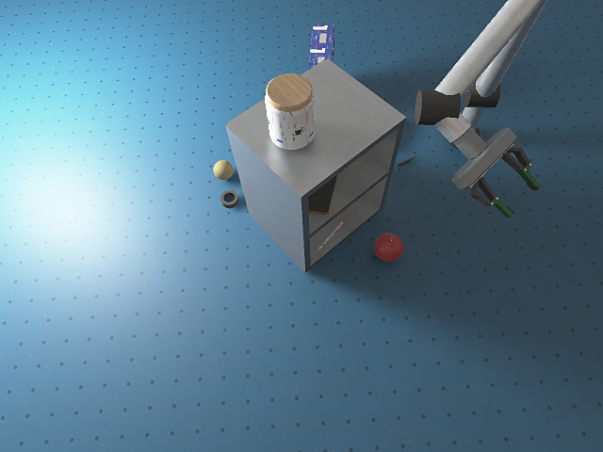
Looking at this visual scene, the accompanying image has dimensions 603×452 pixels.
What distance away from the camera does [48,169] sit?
4.336 ft

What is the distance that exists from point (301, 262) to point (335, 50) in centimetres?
83.1

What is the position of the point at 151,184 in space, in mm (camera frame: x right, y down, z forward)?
(-437, -122, 1284)

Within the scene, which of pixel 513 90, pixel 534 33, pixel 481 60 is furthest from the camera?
pixel 534 33

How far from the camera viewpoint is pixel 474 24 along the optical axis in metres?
1.572

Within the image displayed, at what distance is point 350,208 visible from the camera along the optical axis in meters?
1.203

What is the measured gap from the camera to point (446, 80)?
0.859 metres

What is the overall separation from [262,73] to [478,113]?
0.707 metres

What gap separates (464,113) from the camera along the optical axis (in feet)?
4.006

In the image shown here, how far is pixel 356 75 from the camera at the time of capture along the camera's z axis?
146.7 cm

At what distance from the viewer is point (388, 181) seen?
3.583ft

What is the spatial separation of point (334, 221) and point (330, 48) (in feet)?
1.565

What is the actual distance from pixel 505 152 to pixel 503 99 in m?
0.615

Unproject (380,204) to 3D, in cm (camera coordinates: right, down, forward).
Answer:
(21.0, -5.7, 117.8)

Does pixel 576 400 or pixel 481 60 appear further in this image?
pixel 576 400

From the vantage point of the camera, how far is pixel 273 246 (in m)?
1.175

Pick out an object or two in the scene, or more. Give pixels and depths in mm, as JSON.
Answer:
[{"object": "ball", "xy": [223, 169], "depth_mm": 1237}, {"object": "jar", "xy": [290, 111], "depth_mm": 773}]

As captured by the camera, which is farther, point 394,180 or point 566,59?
point 566,59
